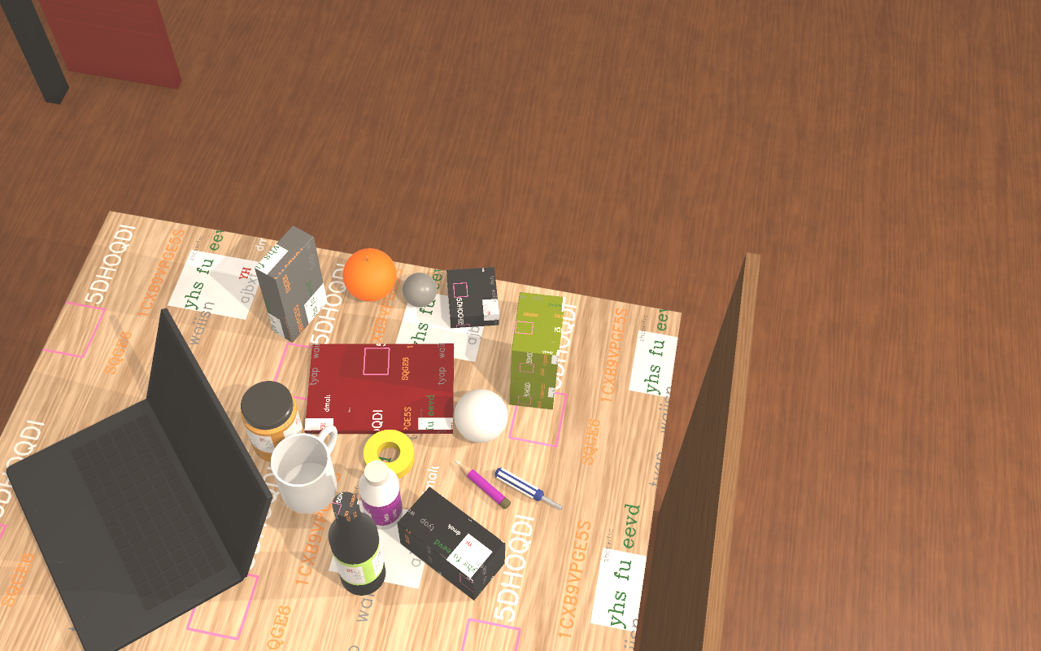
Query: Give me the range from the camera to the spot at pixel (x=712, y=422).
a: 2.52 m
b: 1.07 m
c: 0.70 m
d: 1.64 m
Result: d
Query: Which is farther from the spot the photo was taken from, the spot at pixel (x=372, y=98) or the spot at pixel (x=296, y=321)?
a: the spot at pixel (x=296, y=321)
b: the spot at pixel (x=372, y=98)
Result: b
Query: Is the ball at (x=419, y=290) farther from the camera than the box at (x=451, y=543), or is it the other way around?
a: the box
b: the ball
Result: b
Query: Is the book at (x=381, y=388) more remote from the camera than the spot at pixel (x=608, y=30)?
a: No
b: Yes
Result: a
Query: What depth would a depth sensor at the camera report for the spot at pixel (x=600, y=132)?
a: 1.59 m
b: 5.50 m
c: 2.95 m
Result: c
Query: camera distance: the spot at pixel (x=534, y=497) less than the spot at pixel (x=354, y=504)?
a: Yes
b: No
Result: b
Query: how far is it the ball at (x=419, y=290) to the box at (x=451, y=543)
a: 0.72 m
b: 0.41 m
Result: b
